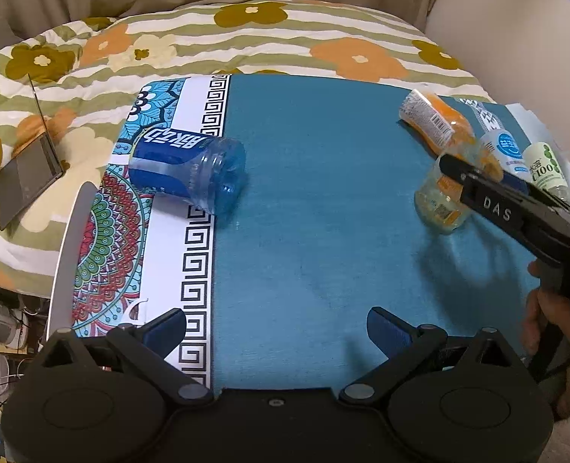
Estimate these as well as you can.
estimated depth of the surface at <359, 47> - 74.4 cm.
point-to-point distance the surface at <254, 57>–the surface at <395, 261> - 70.5 cm.
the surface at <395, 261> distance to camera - 24.0 cm.
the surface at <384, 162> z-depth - 29.0 cm.
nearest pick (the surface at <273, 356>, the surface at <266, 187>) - The surface at <273, 356>.
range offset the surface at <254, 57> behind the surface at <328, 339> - 47.5 cm.
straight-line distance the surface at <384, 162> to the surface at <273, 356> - 22.7 cm.
